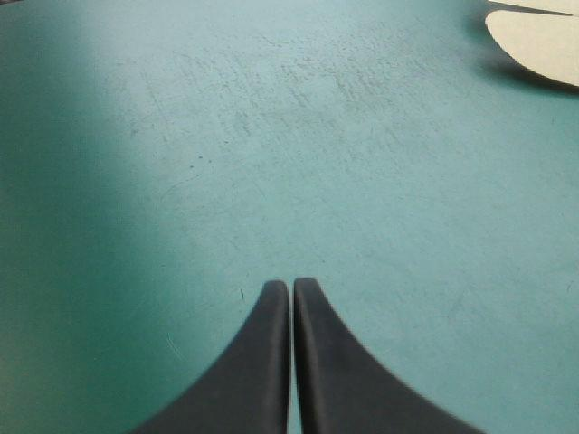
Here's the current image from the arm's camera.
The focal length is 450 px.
From this vantage point, how far off is point [297, 27]? Reply in plain English.
Answer: Point [297, 27] sits 0.569 meters from the camera.
Estimate how far from the lens point [236, 59] is. Reply in plain English.
Answer: Looking through the camera, point [236, 59] is about 0.521 meters away.
From the camera's point of view, is point [169, 335] or point [264, 201] farther away? Reply in plain English.
Answer: Of the two, point [264, 201] and point [169, 335], the farther is point [264, 201].
depth from camera for point [553, 321]
Reply in plain English.
Answer: The distance from the camera to point [553, 321] is 0.298 meters.
In this image, is point [232, 258] over 0.6 meters away from the camera? Write 1 for yes and 0 for no.
Answer: 0
distance camera point [228, 372]
Reply in plain English.
Answer: The estimated depth of point [228, 372] from the camera is 0.075 meters.
